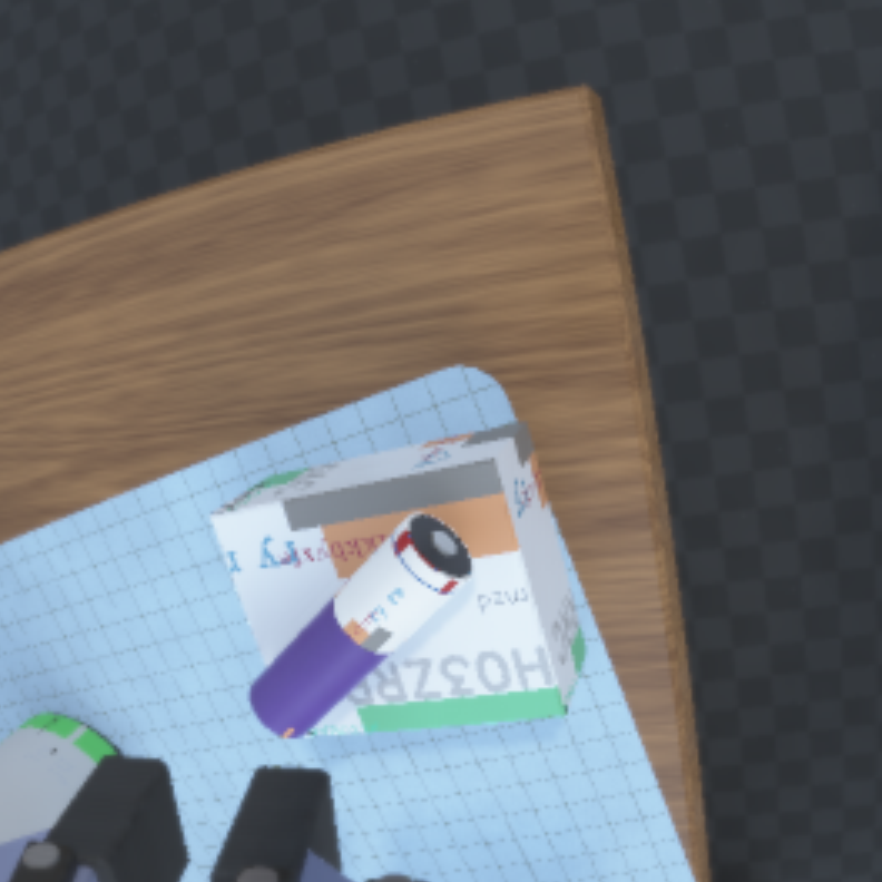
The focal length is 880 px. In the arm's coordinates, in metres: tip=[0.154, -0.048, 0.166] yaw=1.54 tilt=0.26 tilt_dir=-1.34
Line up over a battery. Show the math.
Battery: at (362, 626)
Where the gripper would land: (387, 610)
Gap right in the image ≈ -0.006 m
Gap up in the image ≈ -0.005 m
Image right, in the arm's axes = (cos(yaw), sin(yaw)) = (cos(1.54), sin(1.54)) = (0.031, 1.000)
Image up, in the arm's axes = (-sin(yaw), cos(yaw)) = (-1.000, 0.031)
Move = gap right * image right + gap up * image up = -0.006 * (0.031, 1.000) + (-0.005) * (-1.000, 0.031) = (0.005, -0.006) m
Goal = tip + move = (0.154, -0.048) + (0.005, -0.006) = (0.159, -0.054) m
Distance to move = sqrt(0.005^2 + (-0.006)^2) = 0.008 m
Lined up to begin with (within 0.02 m)? 0.008 < 0.02, so yes
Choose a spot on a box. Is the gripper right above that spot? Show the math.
Box: at (479, 636)
Where the gripper would land: (387, 610)
Gap right in the image ≈ 0.014 m
Gap up in the image ≈ -0.015 m
Image right, in the arm's axes = (cos(yaw), sin(yaw)) = (cos(1.54), sin(1.54)) = (0.031, 1.000)
Image up, in the arm's axes = (-sin(yaw), cos(yaw)) = (-1.000, 0.031)
Move = gap right * image right + gap up * image up = 0.014 * (0.031, 1.000) + (-0.015) * (-1.000, 0.031) = (0.015, 0.014) m
Goal = tip + move = (0.154, -0.048) + (0.015, 0.014) = (0.169, -0.034) m
Distance to move = sqrt(0.015^2 + 0.014^2) = 0.021 m
Lined up (within 0.02 m)? 0.021 >= 0.02, so no
